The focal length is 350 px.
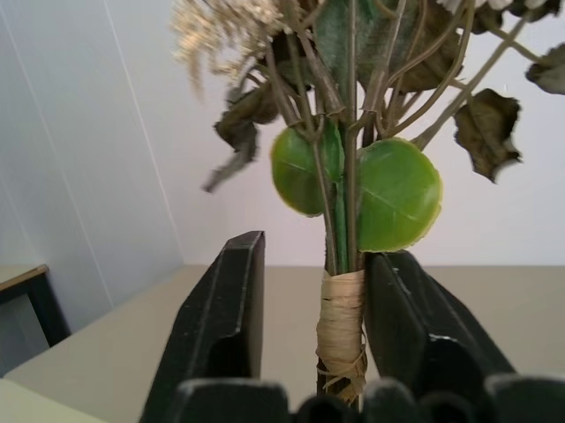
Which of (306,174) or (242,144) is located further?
(242,144)

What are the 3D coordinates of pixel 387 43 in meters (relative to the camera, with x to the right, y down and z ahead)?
(0.027, -0.043, 0.088)

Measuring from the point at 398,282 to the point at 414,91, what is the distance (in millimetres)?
54

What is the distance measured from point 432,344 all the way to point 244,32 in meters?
0.091

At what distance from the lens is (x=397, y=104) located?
93 millimetres

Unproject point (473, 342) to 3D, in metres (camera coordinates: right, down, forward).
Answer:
(0.035, 0.024, 0.062)

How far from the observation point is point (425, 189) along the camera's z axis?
83mm

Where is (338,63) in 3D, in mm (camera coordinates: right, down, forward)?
(15, -38, 89)

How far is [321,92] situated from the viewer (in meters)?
0.090

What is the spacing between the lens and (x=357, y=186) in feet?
0.284

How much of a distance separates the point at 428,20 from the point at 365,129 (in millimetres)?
32

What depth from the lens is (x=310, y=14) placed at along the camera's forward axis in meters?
0.089

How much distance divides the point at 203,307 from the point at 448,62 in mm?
89

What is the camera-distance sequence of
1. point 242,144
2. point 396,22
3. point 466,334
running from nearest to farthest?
1. point 466,334
2. point 396,22
3. point 242,144

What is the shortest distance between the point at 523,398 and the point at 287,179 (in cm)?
6.5

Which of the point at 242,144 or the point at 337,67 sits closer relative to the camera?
the point at 337,67

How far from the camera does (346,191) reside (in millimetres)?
87

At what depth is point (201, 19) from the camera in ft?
0.337

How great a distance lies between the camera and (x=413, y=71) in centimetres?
9.4

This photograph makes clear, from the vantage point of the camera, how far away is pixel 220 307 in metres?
0.065

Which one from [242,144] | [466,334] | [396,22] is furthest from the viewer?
[242,144]

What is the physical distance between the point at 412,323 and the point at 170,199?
2.694ft

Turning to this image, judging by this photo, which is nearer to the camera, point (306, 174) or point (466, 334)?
point (466, 334)
